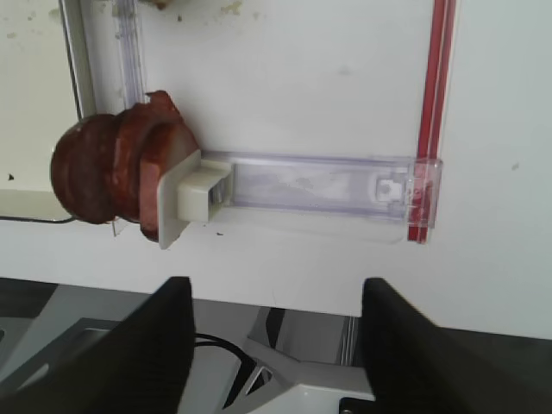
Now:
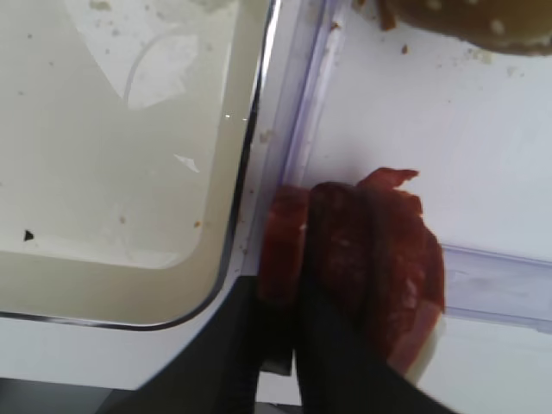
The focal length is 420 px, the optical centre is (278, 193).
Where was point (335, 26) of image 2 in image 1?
[134, 14]
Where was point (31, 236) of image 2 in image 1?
[12, 178]
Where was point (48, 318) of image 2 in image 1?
[11, 218]
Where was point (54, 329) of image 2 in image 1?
[39, 241]
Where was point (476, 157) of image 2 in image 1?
[258, 83]
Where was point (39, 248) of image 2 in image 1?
[15, 185]
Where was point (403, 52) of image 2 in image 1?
[179, 20]
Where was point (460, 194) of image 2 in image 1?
[257, 113]
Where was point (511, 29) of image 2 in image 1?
out of view
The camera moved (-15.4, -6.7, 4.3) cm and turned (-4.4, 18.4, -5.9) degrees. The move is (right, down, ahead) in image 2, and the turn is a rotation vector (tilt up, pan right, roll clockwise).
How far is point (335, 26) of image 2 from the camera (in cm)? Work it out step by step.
Match in image 1: (134, 14)
Lens distortion: small
Without the rotation = (134, 14) rotated by (4.4, -18.4, 5.9) degrees = (-25, -89)
Parallax in x = -25 - 335 = -360 px
Pixels from centre = -25 - 278 = -303 px
Depth = (focal length * move right - pixels from centre * move ahead) / parallax = (420 * (-15.4) - (-303) * 4.3) / (-360) = (-6468 - (-1302.9)) / (-360) = -5165.1 / (-360) = 14.3 cm
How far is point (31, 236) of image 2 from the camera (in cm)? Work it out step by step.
Match in image 1: (12, 178)
Lens distortion: small
Without the rotation = (12, 178) rotated by (4.4, -18.4, 5.9) degrees = (-234, 89)
Parallax in x = -234 - 31 = -265 px
Pixels from centre = -234 - 278 = -512 px
Depth = (focal length * move right - pixels from centre * move ahead) / parallax = (420 * (-15.4) - (-512) * 4.3) / (-265) = (-6468 - (-2201.6)) / (-265) = -4266.4 / (-265) = 16.1 cm
